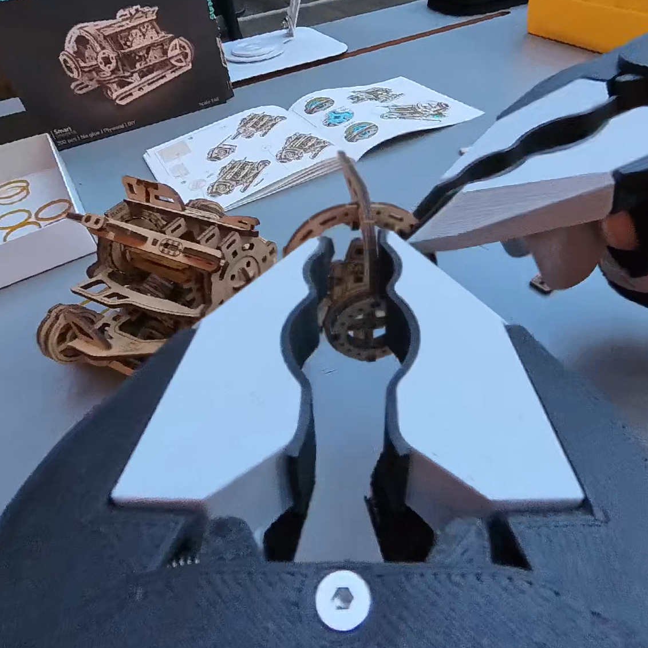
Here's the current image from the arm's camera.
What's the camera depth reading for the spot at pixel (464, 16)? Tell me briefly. It's about 653 mm away.
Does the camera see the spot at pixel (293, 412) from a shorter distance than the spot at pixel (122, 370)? yes
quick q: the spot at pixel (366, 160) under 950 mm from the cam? yes
